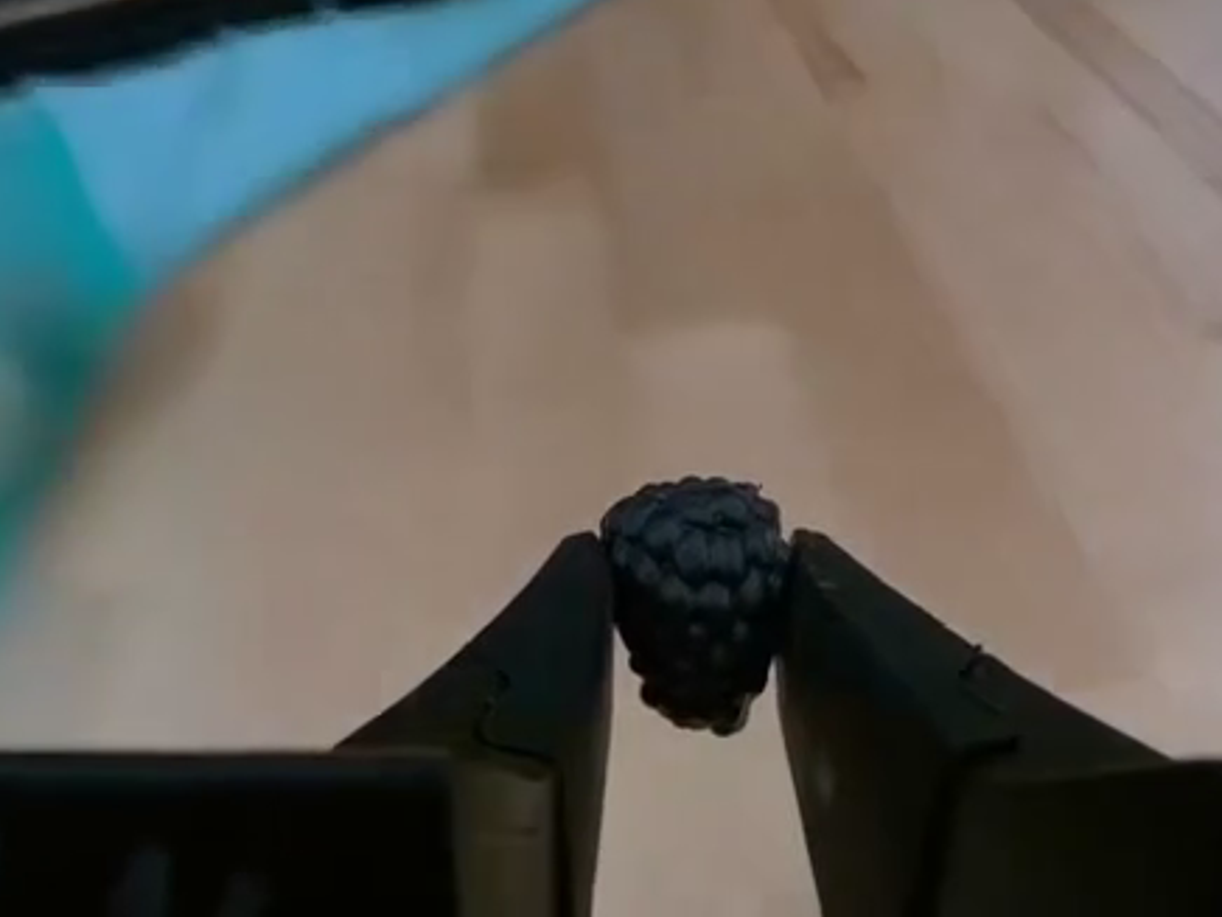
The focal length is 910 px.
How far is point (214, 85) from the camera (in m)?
0.442
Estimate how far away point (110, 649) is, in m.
0.224
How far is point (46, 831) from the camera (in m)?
0.035
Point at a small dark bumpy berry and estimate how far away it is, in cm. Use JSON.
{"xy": [696, 548], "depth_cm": 9.7}
